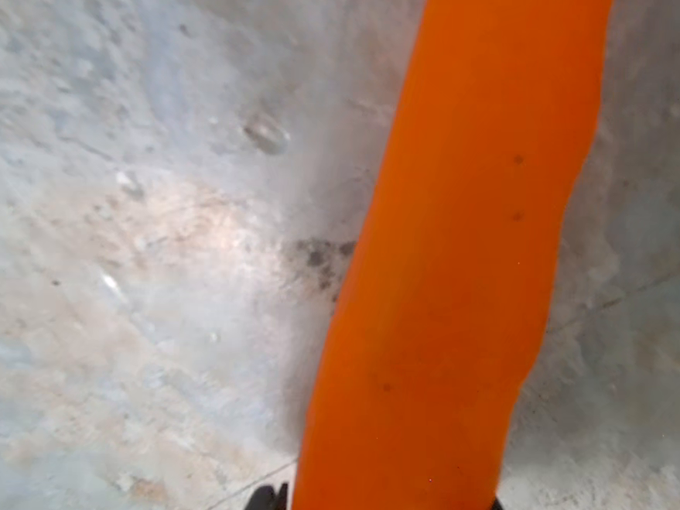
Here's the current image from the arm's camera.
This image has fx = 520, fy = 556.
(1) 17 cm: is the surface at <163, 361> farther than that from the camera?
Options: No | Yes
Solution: No
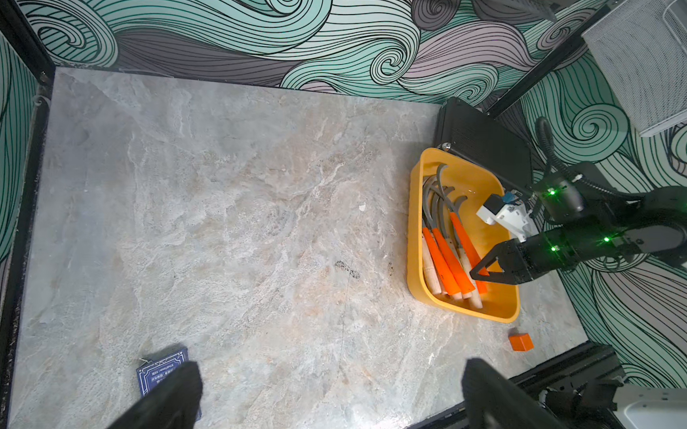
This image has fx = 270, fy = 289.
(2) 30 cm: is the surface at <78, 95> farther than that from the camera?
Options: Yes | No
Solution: Yes
